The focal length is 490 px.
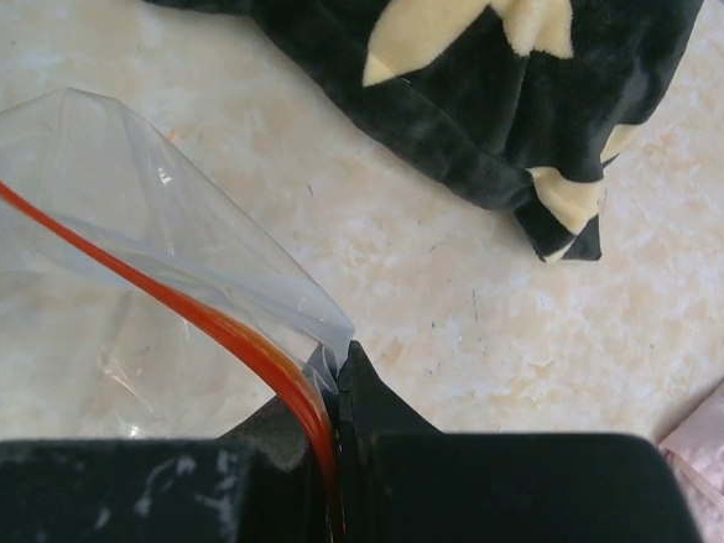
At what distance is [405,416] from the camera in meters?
0.087

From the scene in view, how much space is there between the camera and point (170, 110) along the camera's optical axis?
0.941 feet

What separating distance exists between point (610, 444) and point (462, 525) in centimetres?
1.3

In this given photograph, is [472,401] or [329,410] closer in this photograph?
[329,410]

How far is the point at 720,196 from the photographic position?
0.486 m

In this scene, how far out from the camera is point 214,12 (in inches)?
10.28

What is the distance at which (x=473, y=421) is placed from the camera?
37.3cm

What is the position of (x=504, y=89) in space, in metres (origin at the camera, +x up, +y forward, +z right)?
(0.093, 0.251, 0.073)

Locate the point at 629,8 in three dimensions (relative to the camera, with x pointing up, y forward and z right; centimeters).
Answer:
(12.5, 23.3, 12.7)

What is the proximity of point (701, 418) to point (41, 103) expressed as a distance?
576 mm

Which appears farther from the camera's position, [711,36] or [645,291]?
[711,36]

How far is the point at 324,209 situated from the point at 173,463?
298mm

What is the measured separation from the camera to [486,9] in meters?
0.226

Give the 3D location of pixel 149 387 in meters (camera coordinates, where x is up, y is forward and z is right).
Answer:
(-0.069, 0.284, -0.127)

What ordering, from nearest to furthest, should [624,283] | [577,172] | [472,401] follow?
[577,172], [472,401], [624,283]

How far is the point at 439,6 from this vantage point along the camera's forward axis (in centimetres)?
22.6

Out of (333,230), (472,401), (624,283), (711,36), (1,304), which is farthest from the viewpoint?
(711,36)

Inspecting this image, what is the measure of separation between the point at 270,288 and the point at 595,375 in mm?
296

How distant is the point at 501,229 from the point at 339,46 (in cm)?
19.3

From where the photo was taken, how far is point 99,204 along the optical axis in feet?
0.906

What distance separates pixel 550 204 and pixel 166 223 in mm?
248

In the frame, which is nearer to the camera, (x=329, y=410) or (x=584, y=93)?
(x=329, y=410)

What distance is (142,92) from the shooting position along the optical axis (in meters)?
0.281
